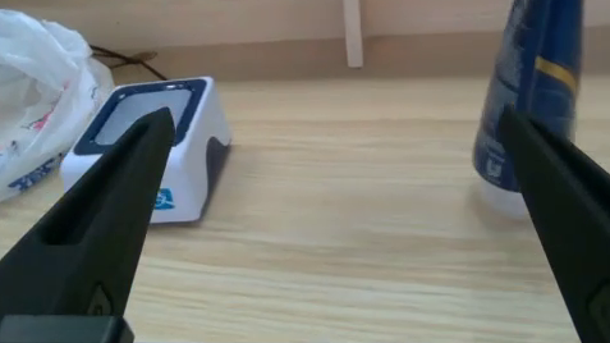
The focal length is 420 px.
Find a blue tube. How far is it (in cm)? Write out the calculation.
Position in the image: (535, 59)
Edges: (500, 49), (579, 69)
Size in the image = sqrt((579 - 500)^2 + (69 - 49)^2) = 81 px
Physical size: about 3.9 cm
Depth = focal length * physical size / size in the image = 420 * 3.9 / 81 = 20.2 cm
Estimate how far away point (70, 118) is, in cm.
42.1
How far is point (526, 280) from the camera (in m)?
0.242
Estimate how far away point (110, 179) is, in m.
0.093
